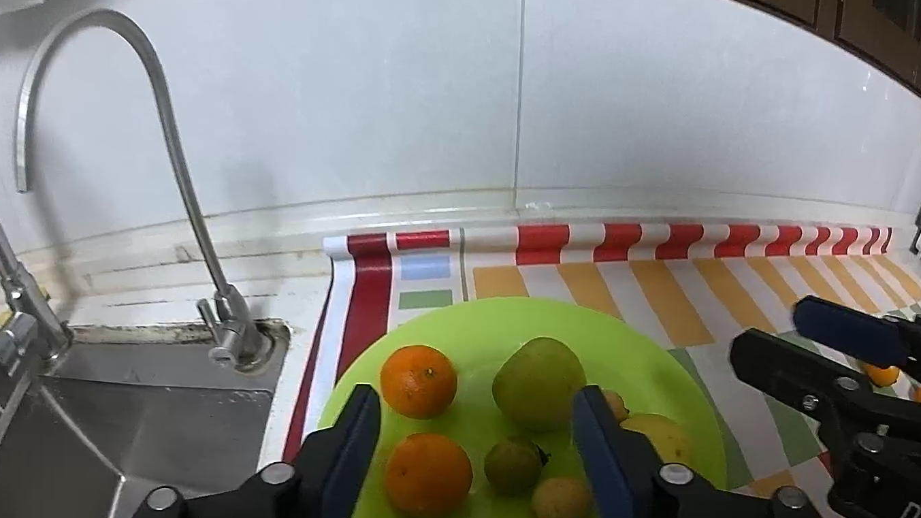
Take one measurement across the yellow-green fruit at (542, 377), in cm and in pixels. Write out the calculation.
Real span: about 4.8 cm
Opposite edges: (519, 425), (560, 342)
Span in pixels = sqrt((560 - 519)^2 + (425 - 342)^2) = 93 px
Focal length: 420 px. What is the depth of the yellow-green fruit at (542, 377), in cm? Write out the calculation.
Distance from the camera = focal length * real span / span in pixels = 420 * 4.8 / 93 = 21.7 cm
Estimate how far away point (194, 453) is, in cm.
22.1
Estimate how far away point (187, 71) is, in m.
0.234
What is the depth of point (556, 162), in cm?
32.5
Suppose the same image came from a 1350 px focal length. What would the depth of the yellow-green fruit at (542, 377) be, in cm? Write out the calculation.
Distance from the camera = focal length * real span / span in pixels = 1350 * 4.8 / 93 = 69.7 cm
